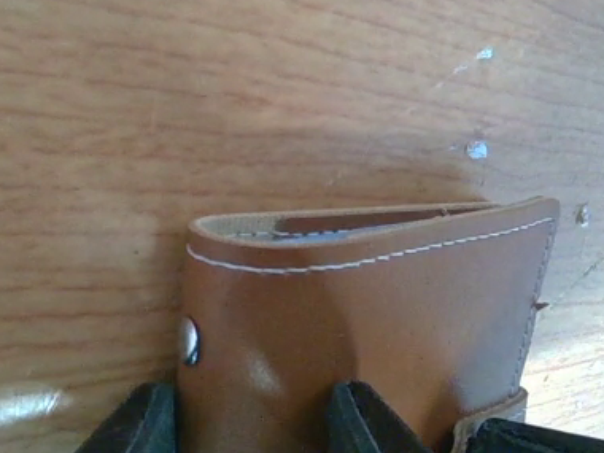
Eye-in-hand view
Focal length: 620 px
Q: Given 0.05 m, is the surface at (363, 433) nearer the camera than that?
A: no
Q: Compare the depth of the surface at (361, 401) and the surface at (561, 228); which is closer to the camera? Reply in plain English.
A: The closer one is the surface at (361, 401).
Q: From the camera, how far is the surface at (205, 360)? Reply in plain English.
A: Roughly 0.084 m from the viewpoint.
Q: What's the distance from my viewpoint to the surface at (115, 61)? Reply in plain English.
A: 0.073 m, roughly.
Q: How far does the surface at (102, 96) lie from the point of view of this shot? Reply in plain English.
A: Approximately 0.073 m.
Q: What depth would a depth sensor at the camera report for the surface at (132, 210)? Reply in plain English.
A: It's about 0.081 m away.
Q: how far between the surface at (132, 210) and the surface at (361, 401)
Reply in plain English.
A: They're about 0.040 m apart.
